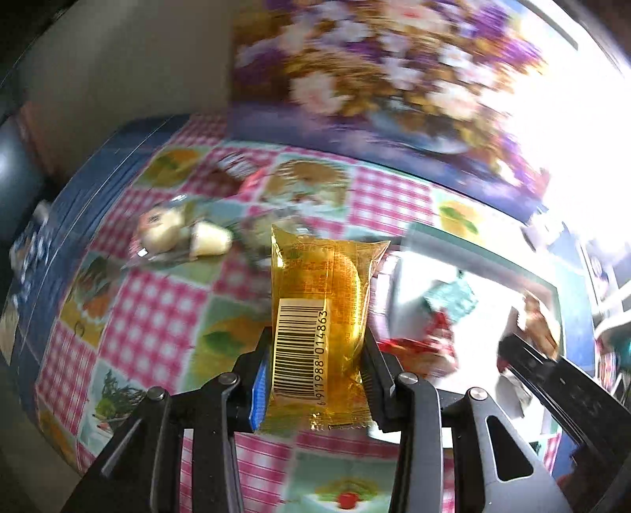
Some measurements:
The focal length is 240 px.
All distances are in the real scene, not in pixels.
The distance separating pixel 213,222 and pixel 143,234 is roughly 9.1 cm.
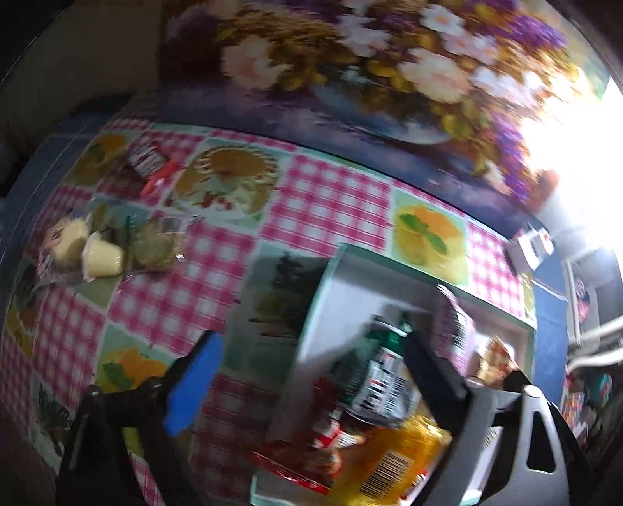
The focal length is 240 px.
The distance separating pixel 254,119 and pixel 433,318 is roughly 30.6 cm.
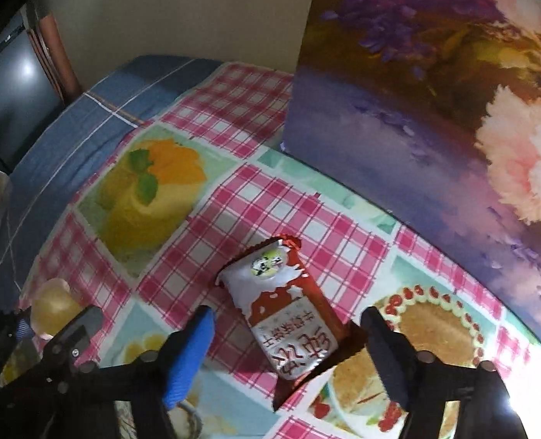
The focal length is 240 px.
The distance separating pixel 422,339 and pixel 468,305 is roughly 4.9 cm.
